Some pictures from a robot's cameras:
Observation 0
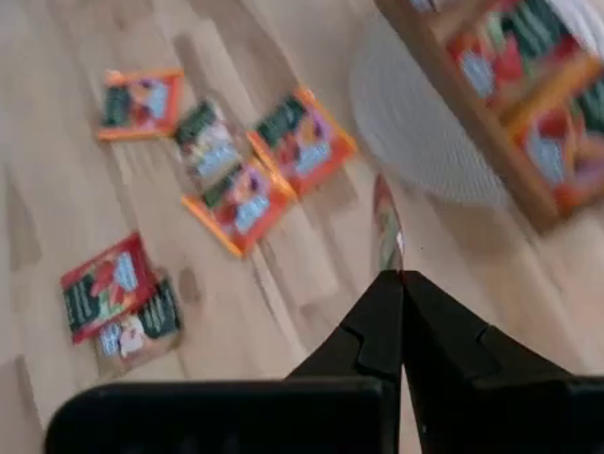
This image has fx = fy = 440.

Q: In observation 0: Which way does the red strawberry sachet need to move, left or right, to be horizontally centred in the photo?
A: Right.
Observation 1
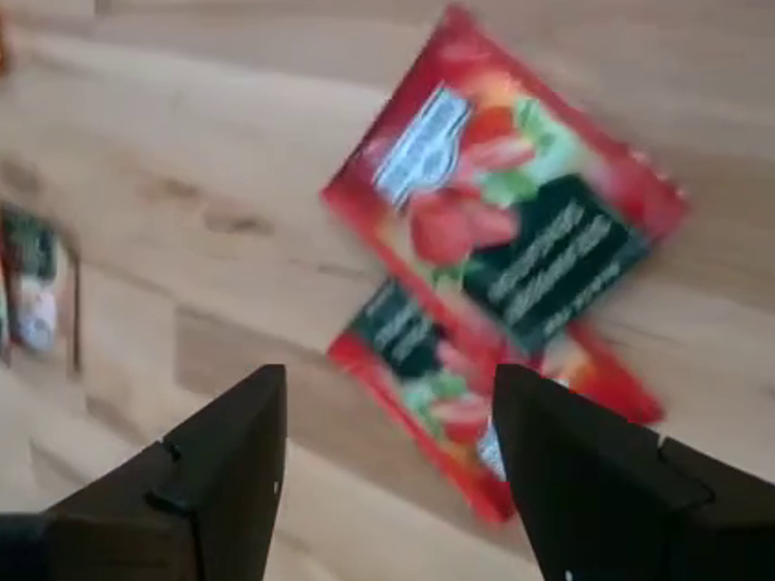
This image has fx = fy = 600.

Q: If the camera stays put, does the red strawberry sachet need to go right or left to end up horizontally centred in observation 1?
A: Left.
